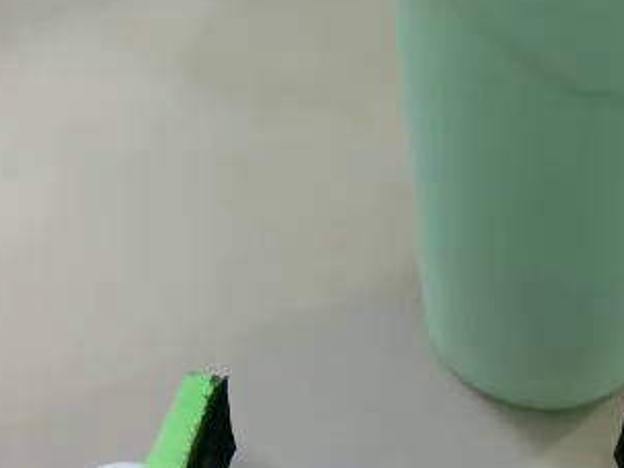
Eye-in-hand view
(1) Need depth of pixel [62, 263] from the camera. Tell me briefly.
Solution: Around 23.6 centimeters.
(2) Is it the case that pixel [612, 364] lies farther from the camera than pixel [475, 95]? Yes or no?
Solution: Yes
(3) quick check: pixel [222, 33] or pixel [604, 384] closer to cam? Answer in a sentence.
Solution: Pixel [604, 384] is nearer.
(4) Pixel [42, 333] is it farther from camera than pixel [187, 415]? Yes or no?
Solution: Yes
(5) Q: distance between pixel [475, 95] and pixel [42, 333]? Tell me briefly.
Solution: Around 15.8 centimeters, point to point.
